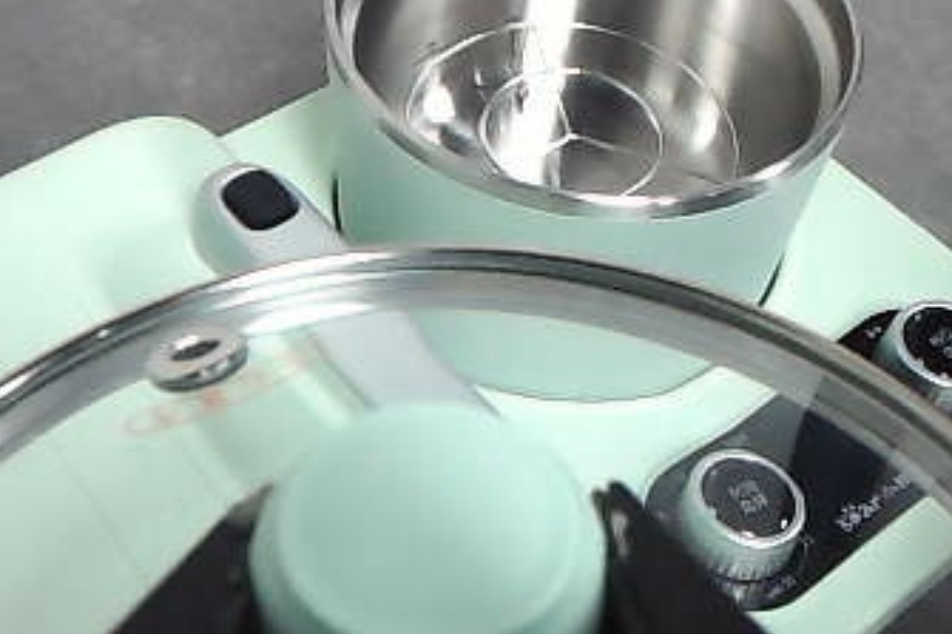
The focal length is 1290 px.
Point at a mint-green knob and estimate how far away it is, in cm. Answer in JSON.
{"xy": [430, 544], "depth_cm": 10.4}
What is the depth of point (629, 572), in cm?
10.1
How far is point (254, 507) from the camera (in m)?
0.117
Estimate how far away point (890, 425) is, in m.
0.168
